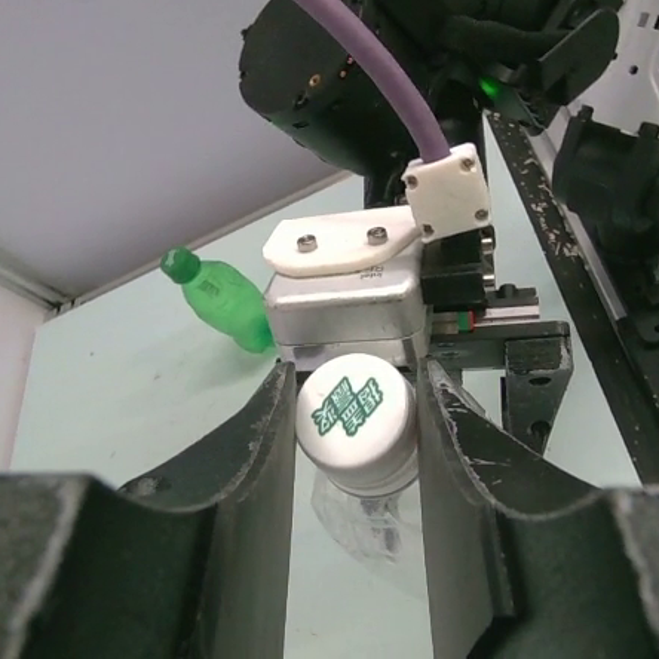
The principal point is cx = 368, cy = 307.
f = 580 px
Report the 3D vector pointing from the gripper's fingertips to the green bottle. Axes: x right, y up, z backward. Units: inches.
(-5.4, 0.9, -16.4)
